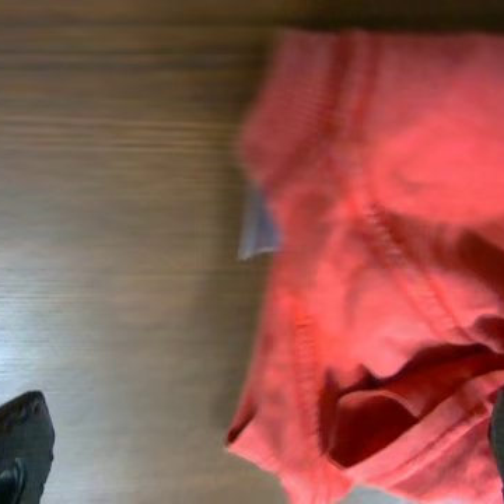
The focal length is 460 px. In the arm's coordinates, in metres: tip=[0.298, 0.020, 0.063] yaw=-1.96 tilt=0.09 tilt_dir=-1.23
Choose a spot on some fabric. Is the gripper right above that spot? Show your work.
Fabric: at (486, 168)
Going straight down, the gripper lands at: (259, 263)
Gap right in the picture ~ 0.059 m
Gap up in the picture ~ 0.043 m
Picture right, in the arm's axes = (cos(yaw), sin(yaw)) = (cos(-1.96), sin(-1.96)) = (-0.379, -0.925)
Picture up, in the arm's axes = (-sin(yaw), cos(yaw)) = (0.925, -0.379)
Move = gap right * picture right + gap up * picture up = 0.059 * (-0.379, -0.925) + 0.043 * (0.925, -0.379) = (0.017, -0.071) m
Goal = tip + move = (0.298, 0.020) + (0.017, -0.071) = (0.315, -0.051) m
Distance to move = sqrt(0.017**2 + (-0.071)**2) = 0.073 m
Lined up (within 0.02 m)? 0.073 >= 0.02, so no
